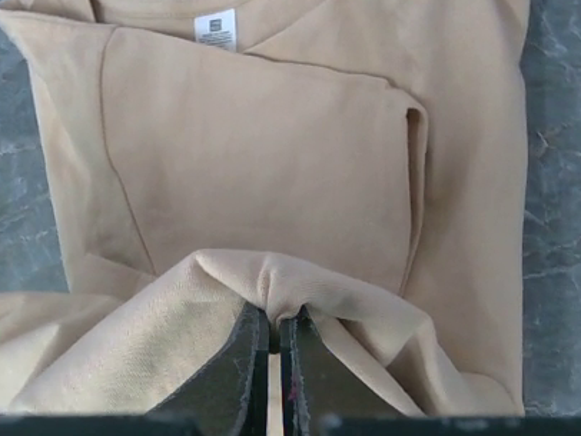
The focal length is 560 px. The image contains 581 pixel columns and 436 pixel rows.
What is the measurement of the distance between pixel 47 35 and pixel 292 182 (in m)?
0.169

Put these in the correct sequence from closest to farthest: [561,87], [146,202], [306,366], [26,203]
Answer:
[306,366] < [561,87] < [146,202] < [26,203]

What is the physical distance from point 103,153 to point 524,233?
0.220 m

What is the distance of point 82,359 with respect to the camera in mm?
180

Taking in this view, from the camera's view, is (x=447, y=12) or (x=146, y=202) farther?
(x=146, y=202)

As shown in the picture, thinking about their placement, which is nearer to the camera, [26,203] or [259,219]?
[259,219]

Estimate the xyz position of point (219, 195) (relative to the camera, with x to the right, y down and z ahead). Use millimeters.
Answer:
(-36, -12, 286)

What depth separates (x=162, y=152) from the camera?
29.7 centimetres

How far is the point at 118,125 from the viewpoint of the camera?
304mm

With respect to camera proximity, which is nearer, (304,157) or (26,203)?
(304,157)

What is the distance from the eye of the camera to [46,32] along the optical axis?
315mm

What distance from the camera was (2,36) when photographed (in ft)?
1.203

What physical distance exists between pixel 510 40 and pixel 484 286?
0.321 feet

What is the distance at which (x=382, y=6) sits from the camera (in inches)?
9.24

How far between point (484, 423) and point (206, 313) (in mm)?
137

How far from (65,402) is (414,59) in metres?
0.186

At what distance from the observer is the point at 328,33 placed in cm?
25.1

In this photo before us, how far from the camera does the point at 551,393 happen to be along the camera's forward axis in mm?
236

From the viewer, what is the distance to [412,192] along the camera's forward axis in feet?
0.795

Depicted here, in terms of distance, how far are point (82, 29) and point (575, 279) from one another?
0.274 metres

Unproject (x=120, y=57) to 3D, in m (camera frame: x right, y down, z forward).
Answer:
(-0.090, -0.085, 0.298)

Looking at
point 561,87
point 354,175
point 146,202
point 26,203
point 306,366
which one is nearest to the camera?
point 306,366

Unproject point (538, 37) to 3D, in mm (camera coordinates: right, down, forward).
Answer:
(98, -71, 223)
